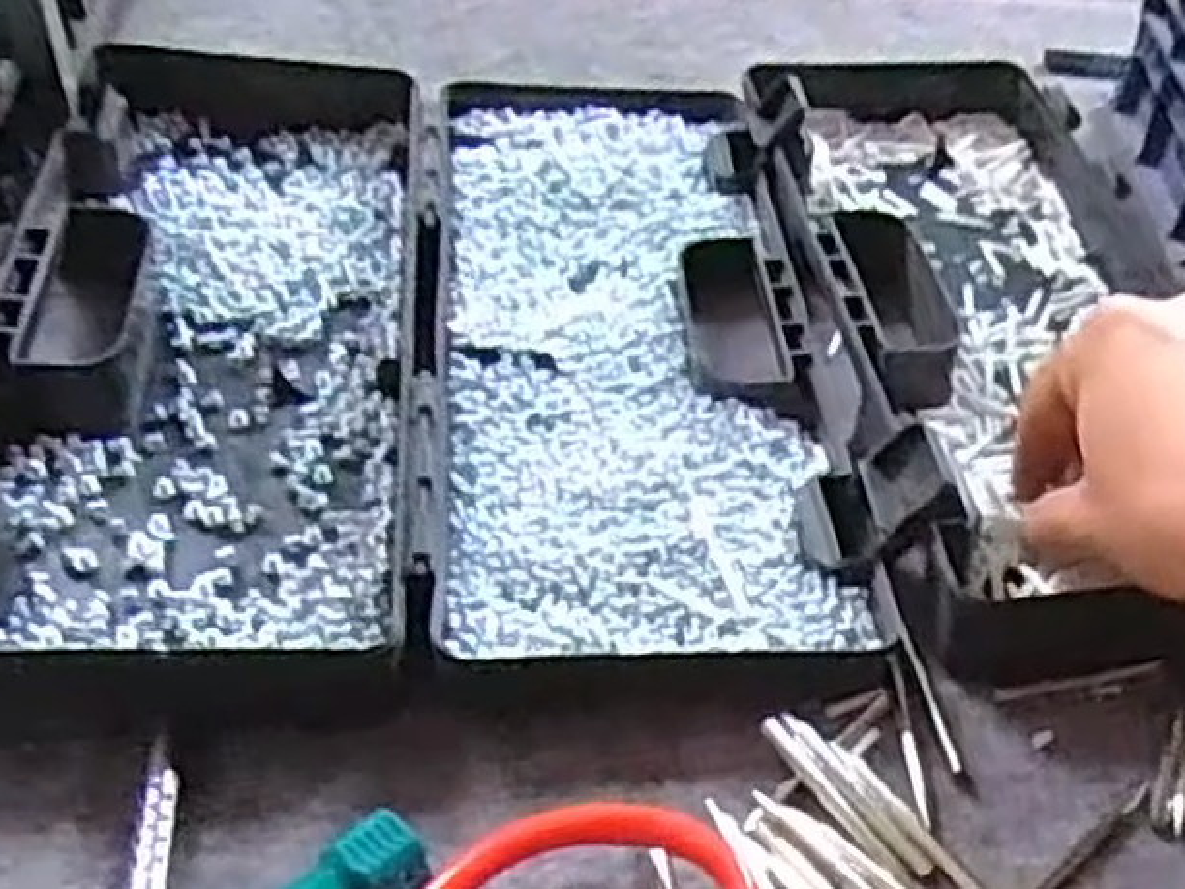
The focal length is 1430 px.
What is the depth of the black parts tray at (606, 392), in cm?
53.4
